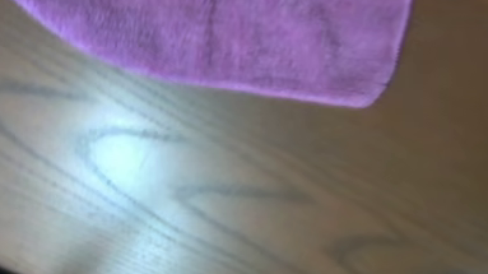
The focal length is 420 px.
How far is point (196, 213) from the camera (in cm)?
35.8
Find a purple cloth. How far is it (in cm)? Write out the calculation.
Position in the image: (287, 31)
Endpoints: (60, 36), (403, 36)
Apparent size = 403 − 60 = 343 px
Physical size ≈ 25.0 cm
Distance = focal length × physical size / apparent size = 420 × 25.0 / 343 = 30.6 cm
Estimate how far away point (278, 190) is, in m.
0.341
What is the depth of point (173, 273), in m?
0.383
